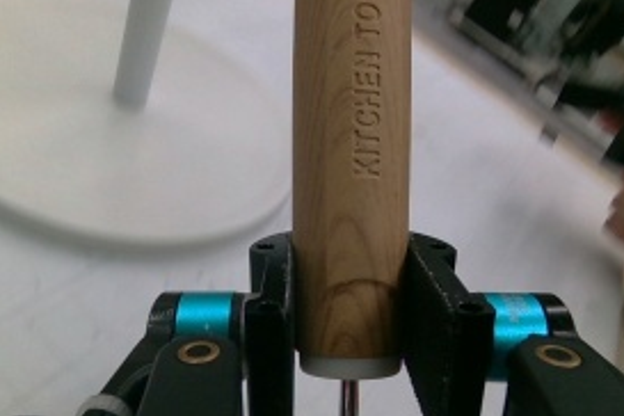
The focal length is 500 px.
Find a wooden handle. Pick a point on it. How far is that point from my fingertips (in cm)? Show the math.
Where the fingertips would meet: pixel (341, 286), depth: about 11.4 cm
Wooden handle: pixel (350, 53), depth: about 8.4 cm
Ahead = object depth - fingertip depth = 8.4 - 11.4 = -3.0 cm
Right of the fingertips: about -0.1 cm
Down from the fingertips: about -4.1 cm
Straight-line distance = sqrt(ahead^2 + right^2 + down^2) = sqrt((-3.0)^2 + (-0.1)^2 + (-4.1)^2) = 5.1 cm
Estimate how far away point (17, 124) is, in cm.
23.4
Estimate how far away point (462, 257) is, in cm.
33.6
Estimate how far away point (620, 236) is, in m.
0.382
